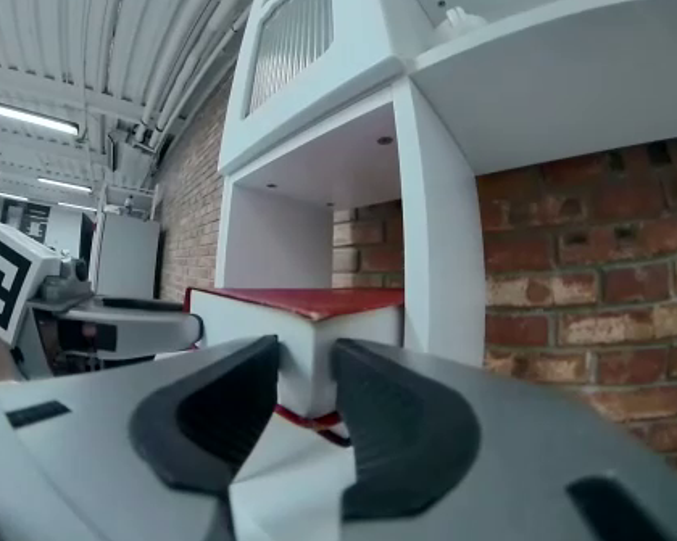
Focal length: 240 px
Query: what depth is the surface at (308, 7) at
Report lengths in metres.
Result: The depth is 0.199 m.
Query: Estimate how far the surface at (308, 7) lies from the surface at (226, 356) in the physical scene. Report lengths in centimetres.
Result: Best guess: 38.3 cm.
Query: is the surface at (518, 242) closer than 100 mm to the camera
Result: no
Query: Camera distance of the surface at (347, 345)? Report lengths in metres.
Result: I'd estimate 0.112 m.
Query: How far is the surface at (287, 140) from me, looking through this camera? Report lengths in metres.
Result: Depth: 0.224 m.
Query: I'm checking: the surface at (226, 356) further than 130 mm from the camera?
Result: no
